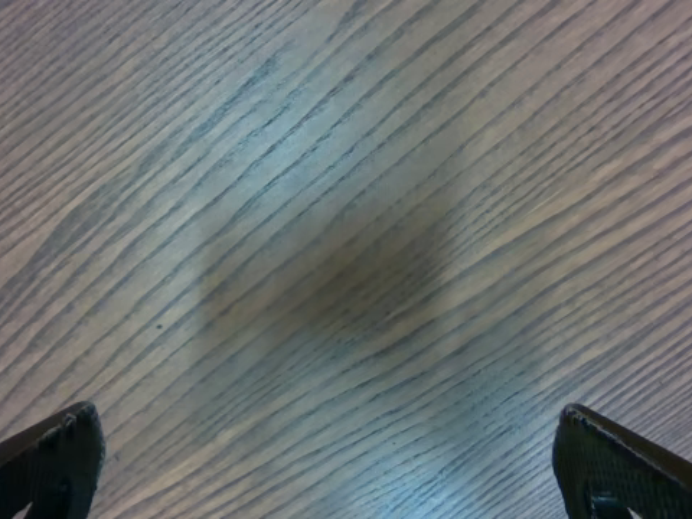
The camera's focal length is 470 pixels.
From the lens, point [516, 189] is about 20.4 cm away.
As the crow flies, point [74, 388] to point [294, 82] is 16.8 cm.
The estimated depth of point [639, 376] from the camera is 21.6 cm.
